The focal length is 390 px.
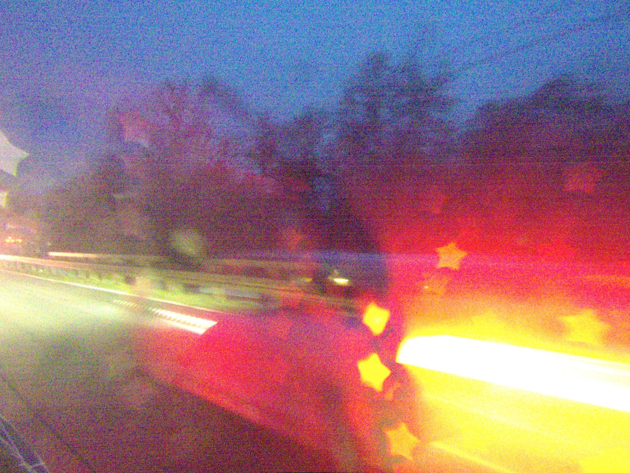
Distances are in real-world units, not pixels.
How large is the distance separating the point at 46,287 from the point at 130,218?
2690 inches

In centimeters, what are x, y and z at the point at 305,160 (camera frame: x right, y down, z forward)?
(-122, -999, 5294)

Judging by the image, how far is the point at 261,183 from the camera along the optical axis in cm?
5226

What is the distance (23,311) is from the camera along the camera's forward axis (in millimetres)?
8834

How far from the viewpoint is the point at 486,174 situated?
72.3 feet

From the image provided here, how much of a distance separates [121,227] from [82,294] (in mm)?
60595

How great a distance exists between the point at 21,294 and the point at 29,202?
3019 cm

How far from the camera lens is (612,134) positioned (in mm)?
17362

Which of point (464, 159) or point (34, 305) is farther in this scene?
point (464, 159)

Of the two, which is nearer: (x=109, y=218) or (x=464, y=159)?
(x=464, y=159)

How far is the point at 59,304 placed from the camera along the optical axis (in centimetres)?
995

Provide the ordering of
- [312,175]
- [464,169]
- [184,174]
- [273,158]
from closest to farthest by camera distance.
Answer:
[464,169] < [312,175] < [273,158] < [184,174]

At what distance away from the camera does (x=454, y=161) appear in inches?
924

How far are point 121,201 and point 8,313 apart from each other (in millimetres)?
62386

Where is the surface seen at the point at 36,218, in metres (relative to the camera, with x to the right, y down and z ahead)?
(-25.85, -1.64, 36.53)

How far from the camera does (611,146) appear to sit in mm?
16098

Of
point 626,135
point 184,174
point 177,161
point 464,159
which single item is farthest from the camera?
point 177,161

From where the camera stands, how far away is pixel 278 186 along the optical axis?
183 feet

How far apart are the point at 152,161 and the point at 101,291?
1902 inches

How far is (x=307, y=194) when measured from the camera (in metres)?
50.1

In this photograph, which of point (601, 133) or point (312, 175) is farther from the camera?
point (312, 175)

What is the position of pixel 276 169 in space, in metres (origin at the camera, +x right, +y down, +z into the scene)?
(-5.60, -9.49, 57.27)

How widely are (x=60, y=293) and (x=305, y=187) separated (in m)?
48.2
